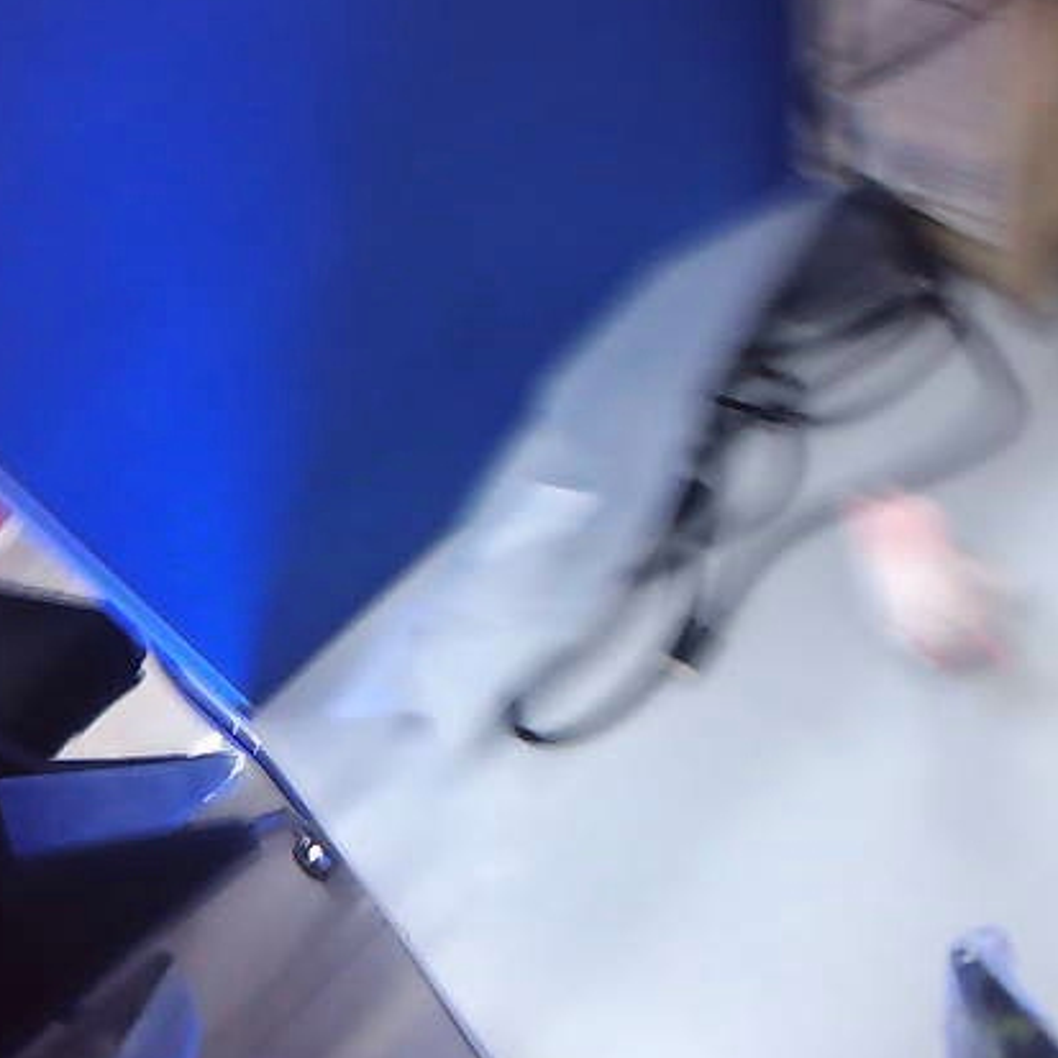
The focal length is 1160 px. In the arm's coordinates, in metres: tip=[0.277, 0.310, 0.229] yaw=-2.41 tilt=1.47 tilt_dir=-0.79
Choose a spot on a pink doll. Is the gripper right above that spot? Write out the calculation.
Pink doll: pixel (933, 582)
Going straight down, the gripper lands: below the image
Gap right in the image ≈ 0.017 m
Gap up in the image ≈ 0.189 m
Image right, in the arm's axes = (cos(yaw), sin(yaw)) = (cos(-2.41), sin(-2.41)) = (-0.744, -0.668)
Image up, in the arm's axes = (-sin(yaw), cos(yaw)) = (0.668, -0.744)
Move = gap right × image right + gap up × image up = 0.017 × (-0.744, -0.668) + 0.189 × (0.668, -0.744) = (0.114, -0.152) m
Goal = tip + move = (0.277, 0.310) + (0.114, -0.152) = (0.391, 0.158) m
Length of the move = √(0.114² + (-0.152)²) = 0.190 m
Lined up (within 0.02 m)? 0.190 ≥ 0.02, so no
